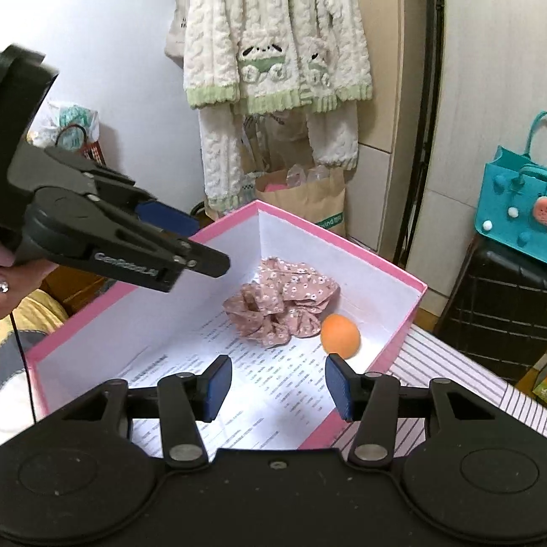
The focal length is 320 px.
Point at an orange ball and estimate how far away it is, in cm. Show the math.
Location: (340, 335)
Edge pixels: (321, 329), (359, 343)
Size in the image = sqrt((359 - 321)^2 + (343 - 329)^2) = 40 px
Real size ≈ 4.2 cm
Distance = focal length * real size / size in the image = 320 * 4.2 / 40 = 33.6 cm
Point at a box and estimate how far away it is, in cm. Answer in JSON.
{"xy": [136, 335], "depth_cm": 29.7}
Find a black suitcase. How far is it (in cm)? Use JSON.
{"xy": [510, 304], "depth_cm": 64.7}
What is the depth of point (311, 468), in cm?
5.3
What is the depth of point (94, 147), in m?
0.926
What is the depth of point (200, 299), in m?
0.348
